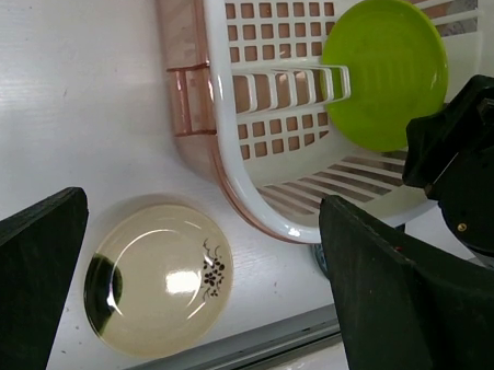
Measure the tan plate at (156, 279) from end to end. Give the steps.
True size ≈ 15.1 cm
Edges: (116, 348), (201, 214)
Size in the image = √((201 - 116)² + (348 - 214)²) = 159 px
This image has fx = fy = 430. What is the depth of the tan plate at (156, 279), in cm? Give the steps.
Depth = focal length · true size / size in the image = 430 · 15.1 / 159 = 40.8 cm
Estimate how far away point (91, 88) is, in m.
0.396
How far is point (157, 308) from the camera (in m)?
0.425
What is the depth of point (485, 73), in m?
0.416
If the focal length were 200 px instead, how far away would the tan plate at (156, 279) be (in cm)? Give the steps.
Depth = focal length · true size / size in the image = 200 · 15.1 / 159 = 19.0 cm
